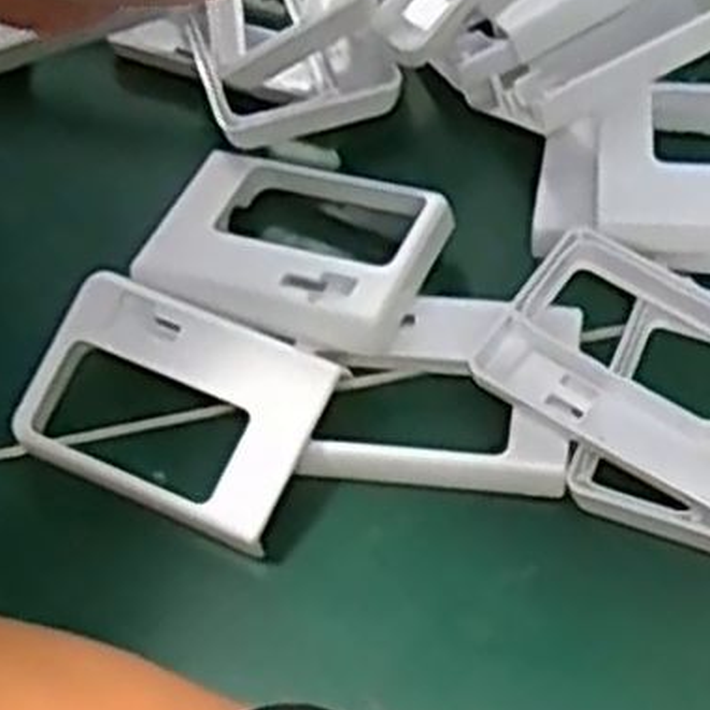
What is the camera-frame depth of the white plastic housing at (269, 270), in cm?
43.3
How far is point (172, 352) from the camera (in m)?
0.398
